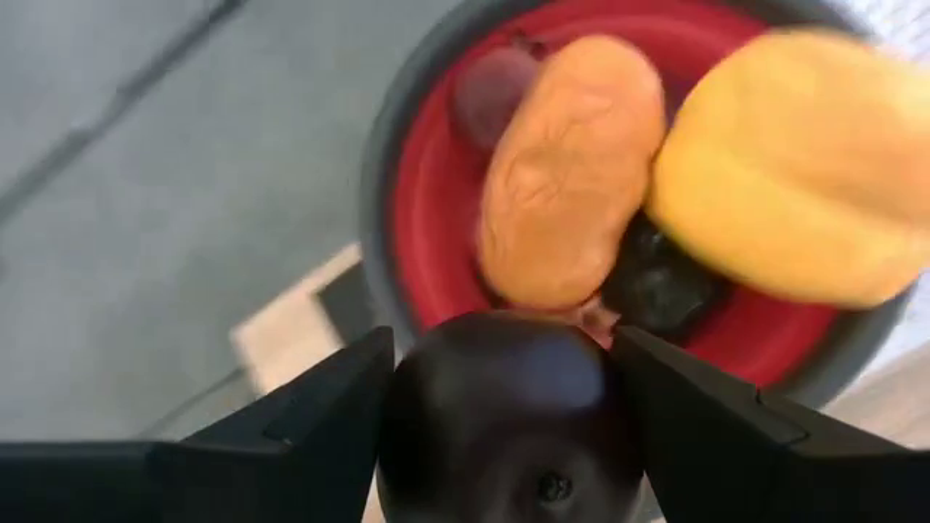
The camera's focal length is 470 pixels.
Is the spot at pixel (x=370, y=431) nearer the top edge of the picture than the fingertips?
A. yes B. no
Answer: B
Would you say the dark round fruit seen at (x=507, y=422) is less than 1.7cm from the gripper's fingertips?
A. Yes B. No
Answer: B
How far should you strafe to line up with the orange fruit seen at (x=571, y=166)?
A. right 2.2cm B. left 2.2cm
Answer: A
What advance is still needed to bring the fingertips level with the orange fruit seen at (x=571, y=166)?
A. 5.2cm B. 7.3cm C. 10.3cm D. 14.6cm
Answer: A
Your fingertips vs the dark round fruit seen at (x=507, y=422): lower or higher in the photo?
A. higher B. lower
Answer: A
